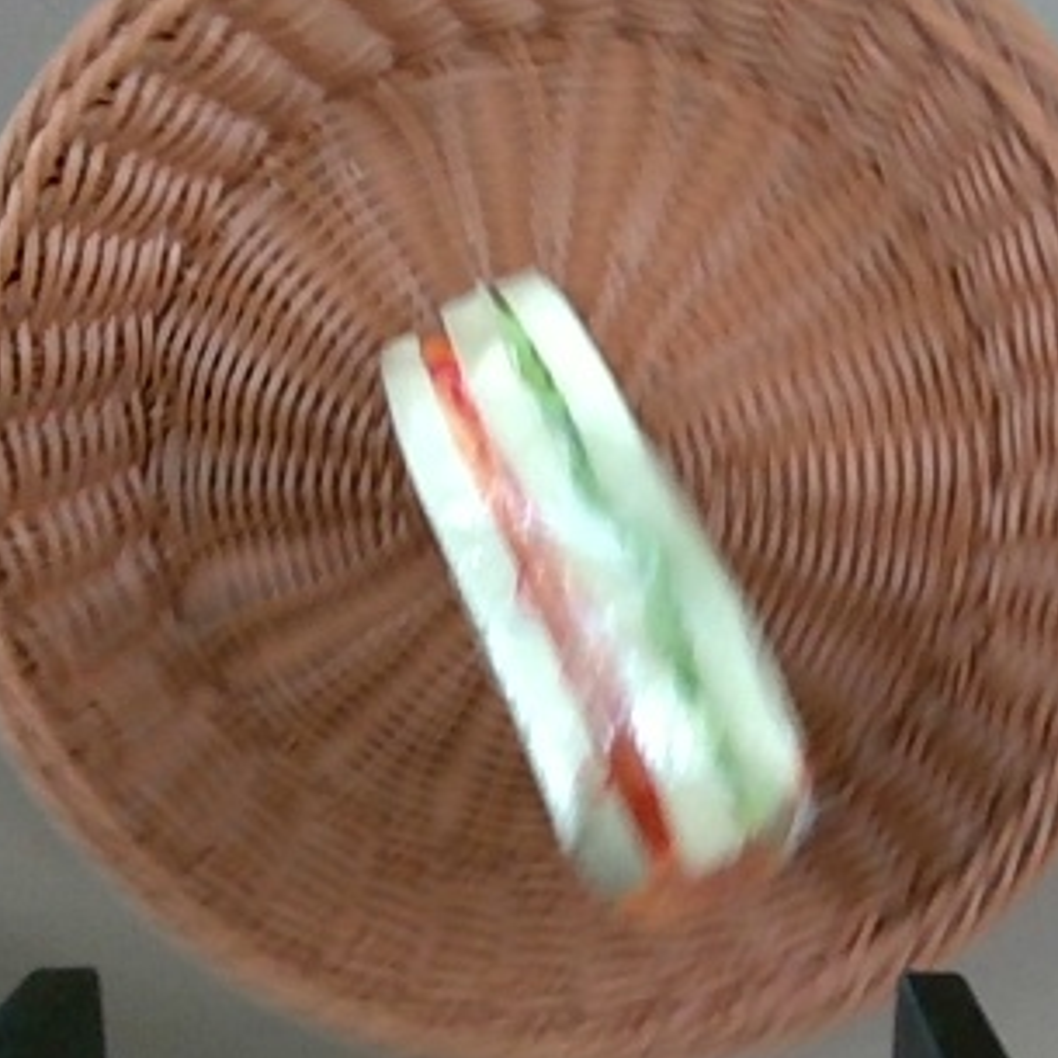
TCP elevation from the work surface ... 20.9cm
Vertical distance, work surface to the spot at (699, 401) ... 1.5cm
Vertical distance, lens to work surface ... 35.5cm
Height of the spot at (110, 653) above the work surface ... 2.9cm
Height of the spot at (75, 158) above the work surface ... 4.8cm
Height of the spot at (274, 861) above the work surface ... 3.1cm
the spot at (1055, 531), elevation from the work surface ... 3.2cm
